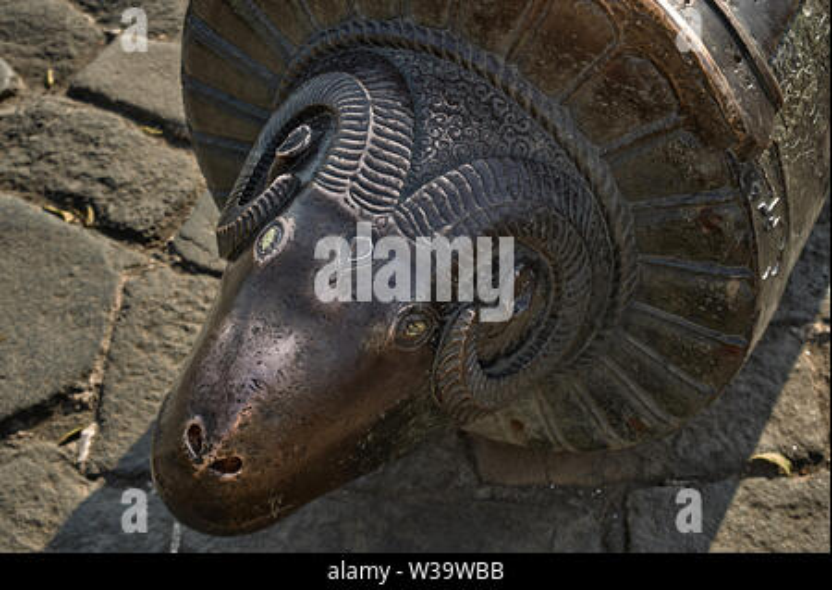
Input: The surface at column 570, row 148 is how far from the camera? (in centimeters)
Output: 94.9 cm
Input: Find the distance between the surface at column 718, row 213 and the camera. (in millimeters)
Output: 945 mm
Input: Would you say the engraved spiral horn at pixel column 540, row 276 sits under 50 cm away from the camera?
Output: no
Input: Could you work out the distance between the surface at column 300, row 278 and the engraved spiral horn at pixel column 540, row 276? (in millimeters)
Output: 191 mm
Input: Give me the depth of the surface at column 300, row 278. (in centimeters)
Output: 88.8 cm
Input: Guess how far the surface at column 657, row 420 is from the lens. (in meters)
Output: 1.073 m
